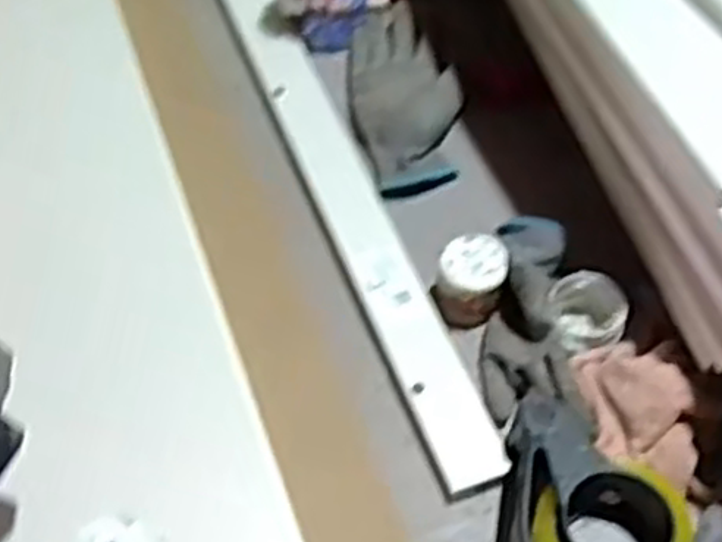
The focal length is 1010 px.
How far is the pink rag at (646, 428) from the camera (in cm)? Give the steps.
Edges: (626, 341), (677, 489)
True span ≈ 11.7 cm
Apparent span = √((677 − 626)² + (489 − 341)²) = 157 px
Depth = focal length × true span ÷ apparent span = 1010 × 11.7 ÷ 157 = 75.3 cm
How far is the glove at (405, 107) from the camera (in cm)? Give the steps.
Edges: (375, 9), (442, 184)
True span ≈ 17.2 cm
Apparent span = √((442 − 375)² + (184 − 9)²) = 187 px
Depth = focal length × true span ÷ apparent span = 1010 × 17.2 ÷ 187 = 92.9 cm
